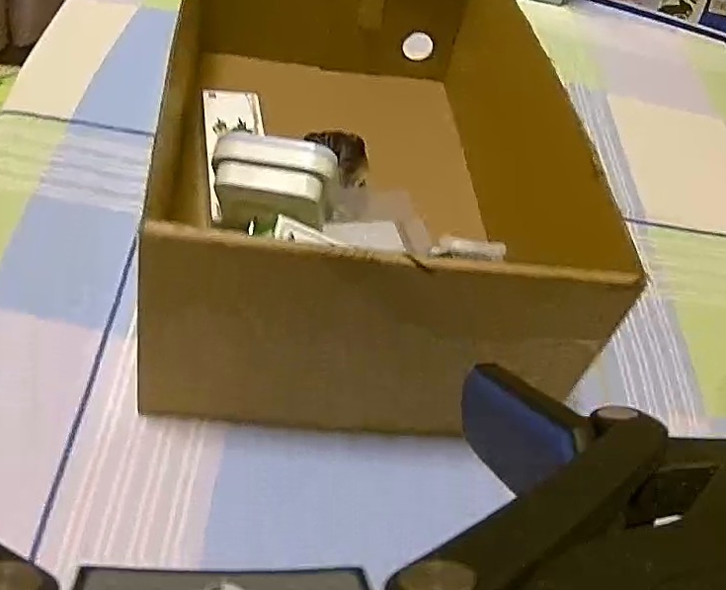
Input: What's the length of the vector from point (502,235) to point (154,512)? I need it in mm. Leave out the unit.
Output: 267
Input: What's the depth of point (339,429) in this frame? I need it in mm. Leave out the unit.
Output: 364
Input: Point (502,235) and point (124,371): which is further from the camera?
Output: point (502,235)
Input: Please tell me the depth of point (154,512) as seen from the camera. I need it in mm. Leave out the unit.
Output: 318
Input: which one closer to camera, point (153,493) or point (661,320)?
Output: point (153,493)
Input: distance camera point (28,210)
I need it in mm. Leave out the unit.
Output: 415
